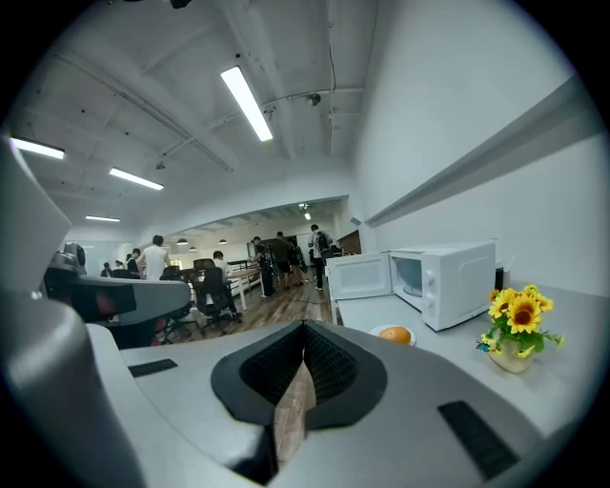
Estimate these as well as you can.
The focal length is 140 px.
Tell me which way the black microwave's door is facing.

The microwave is white, not black; its door is open to the left.

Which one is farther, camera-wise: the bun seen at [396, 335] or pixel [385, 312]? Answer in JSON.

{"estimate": "pixel [385, 312]"}

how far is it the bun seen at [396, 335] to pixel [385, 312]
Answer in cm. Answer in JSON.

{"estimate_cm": 27.1}

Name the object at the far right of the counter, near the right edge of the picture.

It is a small pot of yellow sunflowers with green leaves.

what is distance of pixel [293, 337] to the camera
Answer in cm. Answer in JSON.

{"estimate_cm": 9.3}

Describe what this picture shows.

A fisheye view from a robot gripper shows a white counter with an open appliance, a piece of bread and some flowers, with people standing and sitting in a large room behind.

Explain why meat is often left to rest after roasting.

So the juices stay in the meat when it's cut.

